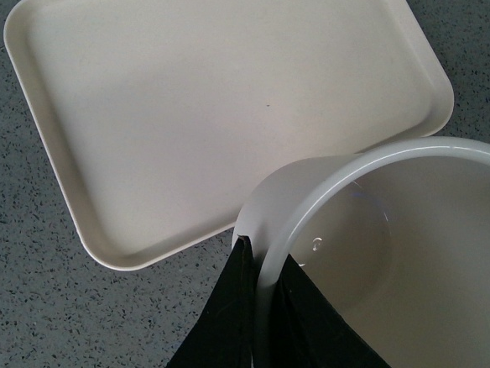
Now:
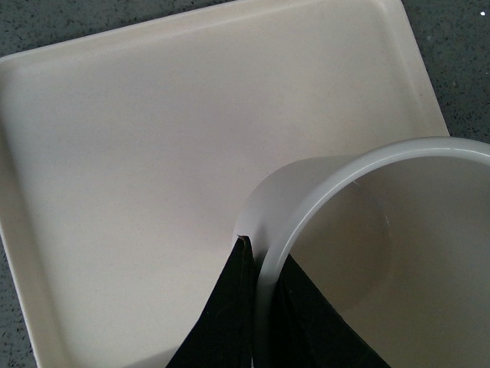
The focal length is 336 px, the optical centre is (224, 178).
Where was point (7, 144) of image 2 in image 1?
[40, 68]
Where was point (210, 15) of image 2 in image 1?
out of view
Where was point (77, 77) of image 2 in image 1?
[91, 10]
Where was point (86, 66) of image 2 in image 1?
[96, 0]
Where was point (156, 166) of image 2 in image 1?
[165, 73]
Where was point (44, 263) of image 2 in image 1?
[81, 160]
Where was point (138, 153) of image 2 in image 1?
[148, 64]
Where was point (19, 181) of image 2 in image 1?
[53, 97]
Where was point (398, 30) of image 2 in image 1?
out of view
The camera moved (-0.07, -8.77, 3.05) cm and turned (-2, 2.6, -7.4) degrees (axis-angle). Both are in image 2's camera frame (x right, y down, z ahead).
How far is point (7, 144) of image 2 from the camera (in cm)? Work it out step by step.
Same point in image 1: (40, 68)
Lens distortion: small
Corrected for the turn = (40, 68) rotated by (2, -2.6, 7.4) degrees = (34, 27)
Disparity in y = 27 − 144 = -117 px
Pixels from centre = 27 − 178 = -151 px
Depth = (focal length × move down − pixels from centre × move ahead) ÷ disparity = (336 × (-8.77) − (-151) × 3.05) ÷ (-117) = (-2946.72 − (-460.55)) ÷ (-117) = -2486.17 ÷ (-117) = 21.2 cm
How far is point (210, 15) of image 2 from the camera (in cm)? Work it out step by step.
Same point in image 1: out of view, so can't triangulate
Depth by eye ≈ 23.4 cm
